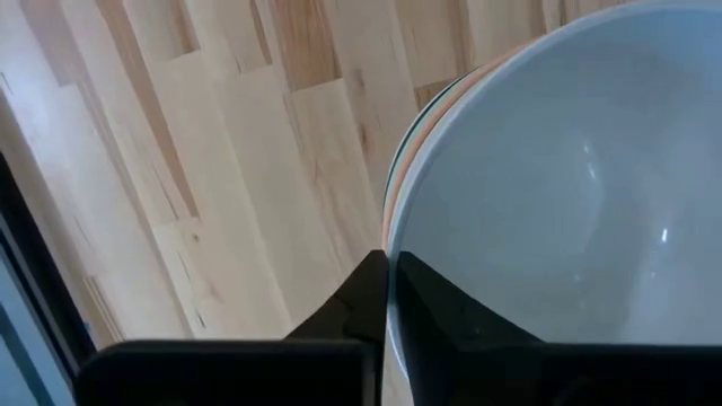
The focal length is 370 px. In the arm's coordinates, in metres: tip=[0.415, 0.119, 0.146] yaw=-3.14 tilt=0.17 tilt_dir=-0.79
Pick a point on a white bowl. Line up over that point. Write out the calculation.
White bowl: at (557, 209)
Going straight down, the gripper lands at: (405, 183)
Offset right in the image ≈ 0.061 m
Offset up in the image ≈ 0.010 m (as if seen from straight overhead; perspective puts the point's pixel below the landing spot)
Image right, in the arm's axes = (cos(yaw), sin(yaw)) = (cos(-3.14), sin(-3.14)) = (-1.000, -0.002)
Image up, in the arm's axes = (-sin(yaw), cos(yaw)) = (0.002, -1.000)
Move = offset right · image right + offset up · image up = 0.061 · (-1.000, -0.002) + 0.010 · (0.002, -1.000) = (-0.061, -0.010) m
New position = tip + move = (0.415, 0.119) + (-0.061, -0.010) = (0.354, 0.109) m
Distance to move = √((-0.061)² + (-0.010)²) = 0.062 m
Already lined up (within 0.02 m)? 0.062 ≥ 0.02, so no
